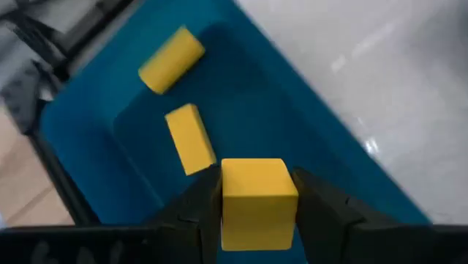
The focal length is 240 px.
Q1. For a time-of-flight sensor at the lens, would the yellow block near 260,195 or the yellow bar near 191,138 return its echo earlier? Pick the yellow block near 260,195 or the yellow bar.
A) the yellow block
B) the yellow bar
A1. A)

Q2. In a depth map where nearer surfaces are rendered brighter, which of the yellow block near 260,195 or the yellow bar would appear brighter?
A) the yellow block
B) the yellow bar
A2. A)

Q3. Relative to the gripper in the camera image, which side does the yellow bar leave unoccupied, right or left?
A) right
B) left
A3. A)

